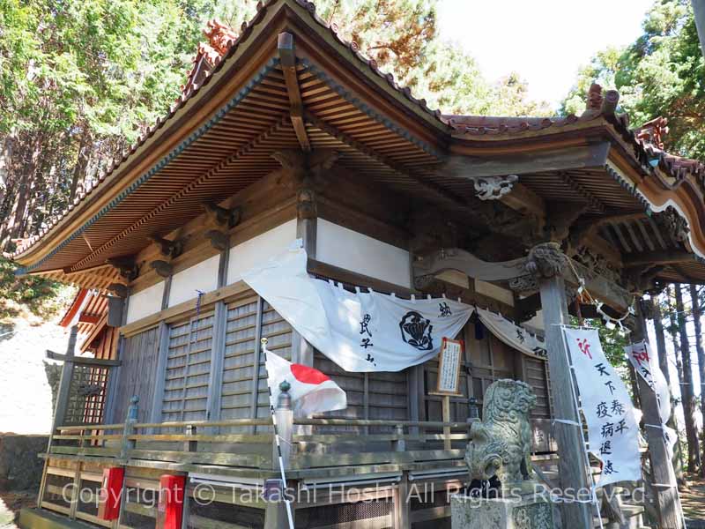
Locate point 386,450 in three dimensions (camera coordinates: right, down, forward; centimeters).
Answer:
(38, 209, 549)

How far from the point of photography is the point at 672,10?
15453 millimetres

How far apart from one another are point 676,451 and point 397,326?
34.4 feet

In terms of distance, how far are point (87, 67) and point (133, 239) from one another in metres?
9.07

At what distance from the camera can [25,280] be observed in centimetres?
1803

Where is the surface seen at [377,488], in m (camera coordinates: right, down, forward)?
(0.23, 2.04, 4.43)

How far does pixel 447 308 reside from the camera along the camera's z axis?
20.9 ft

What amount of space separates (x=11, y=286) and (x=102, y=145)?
6033mm

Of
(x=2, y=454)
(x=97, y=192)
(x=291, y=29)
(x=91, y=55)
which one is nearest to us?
(x=291, y=29)

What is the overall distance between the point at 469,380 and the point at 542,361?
2.34 meters

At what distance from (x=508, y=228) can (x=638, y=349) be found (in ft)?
11.9

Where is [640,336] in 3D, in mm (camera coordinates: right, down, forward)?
(4618, 1153, 7824)

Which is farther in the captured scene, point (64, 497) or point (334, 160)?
point (64, 497)

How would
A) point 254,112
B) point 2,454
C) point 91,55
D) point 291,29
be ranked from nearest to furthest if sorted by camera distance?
point 291,29 < point 254,112 < point 2,454 < point 91,55

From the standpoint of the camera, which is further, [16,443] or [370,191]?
[16,443]

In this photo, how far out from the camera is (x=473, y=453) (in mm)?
3959

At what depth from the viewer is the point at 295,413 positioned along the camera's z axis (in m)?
4.32

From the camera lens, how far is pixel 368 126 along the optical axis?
14.9 feet

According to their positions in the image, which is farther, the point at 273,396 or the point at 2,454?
the point at 2,454

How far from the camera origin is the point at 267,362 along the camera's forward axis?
13.8 feet

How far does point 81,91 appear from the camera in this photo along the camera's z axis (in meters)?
12.9

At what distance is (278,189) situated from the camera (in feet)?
19.5

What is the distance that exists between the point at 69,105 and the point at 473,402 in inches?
524
